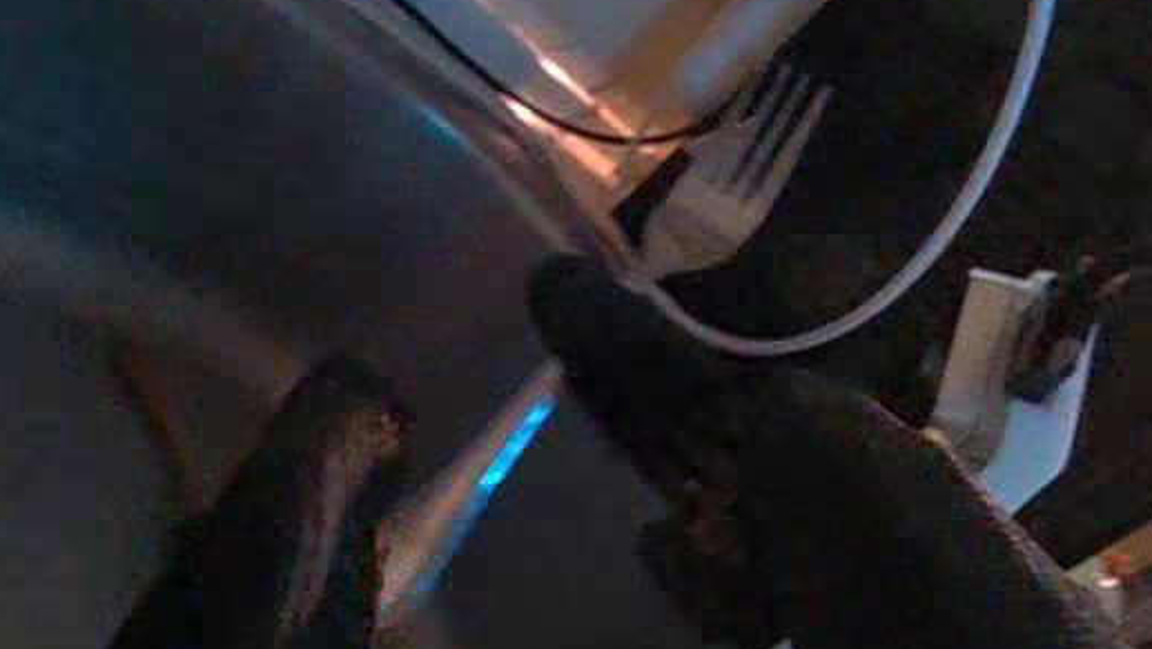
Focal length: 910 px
Tell me the actual length of the fork at (718, 201). roughly 132 mm
